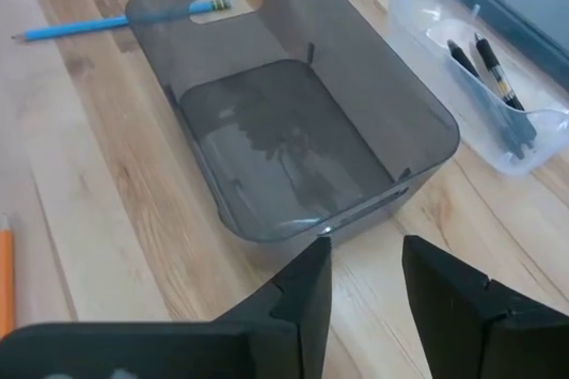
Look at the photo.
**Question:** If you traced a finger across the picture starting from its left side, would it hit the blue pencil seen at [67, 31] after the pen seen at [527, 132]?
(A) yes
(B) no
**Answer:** B

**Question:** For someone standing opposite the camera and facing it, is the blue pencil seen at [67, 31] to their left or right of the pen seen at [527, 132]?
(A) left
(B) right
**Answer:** B

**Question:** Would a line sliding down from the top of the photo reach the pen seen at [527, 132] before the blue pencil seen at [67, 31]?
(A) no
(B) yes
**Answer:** A

